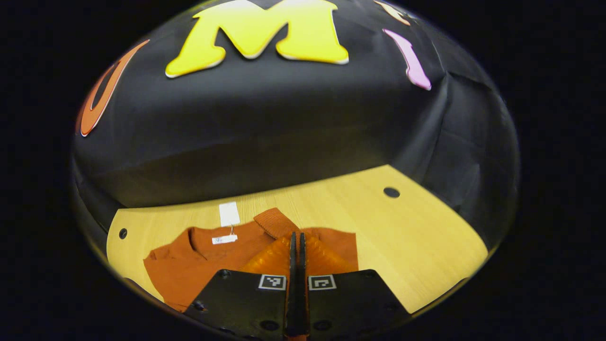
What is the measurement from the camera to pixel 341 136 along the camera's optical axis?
33.0 centimetres

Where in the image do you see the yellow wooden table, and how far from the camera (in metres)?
(416, 246), 0.223 metres

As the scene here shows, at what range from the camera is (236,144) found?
0.880ft

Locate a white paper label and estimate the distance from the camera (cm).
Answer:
(229,214), 32.5 cm

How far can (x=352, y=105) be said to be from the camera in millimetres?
282

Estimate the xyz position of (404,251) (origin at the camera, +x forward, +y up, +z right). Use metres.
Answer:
(0.219, -0.184, 0.215)

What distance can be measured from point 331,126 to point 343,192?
0.199 meters

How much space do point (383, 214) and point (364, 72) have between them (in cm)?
37.3

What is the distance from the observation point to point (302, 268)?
8.1cm

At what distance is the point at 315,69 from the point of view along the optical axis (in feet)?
0.701

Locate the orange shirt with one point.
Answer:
[189,265]

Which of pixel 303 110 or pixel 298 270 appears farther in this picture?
pixel 303 110

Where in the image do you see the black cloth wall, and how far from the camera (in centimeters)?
(264,123), 26.0 centimeters

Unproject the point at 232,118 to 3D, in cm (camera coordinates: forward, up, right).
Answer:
(23.1, 11.1, -12.2)

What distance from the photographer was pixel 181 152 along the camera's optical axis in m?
0.226

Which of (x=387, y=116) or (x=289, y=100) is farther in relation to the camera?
(x=387, y=116)

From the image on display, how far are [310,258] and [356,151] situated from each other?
1.148 ft

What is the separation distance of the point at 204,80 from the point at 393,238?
500 mm

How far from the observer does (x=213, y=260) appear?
202mm

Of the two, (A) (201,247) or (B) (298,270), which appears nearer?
(B) (298,270)

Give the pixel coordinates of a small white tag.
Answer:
[224, 239]

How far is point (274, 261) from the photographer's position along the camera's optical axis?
8.9 cm
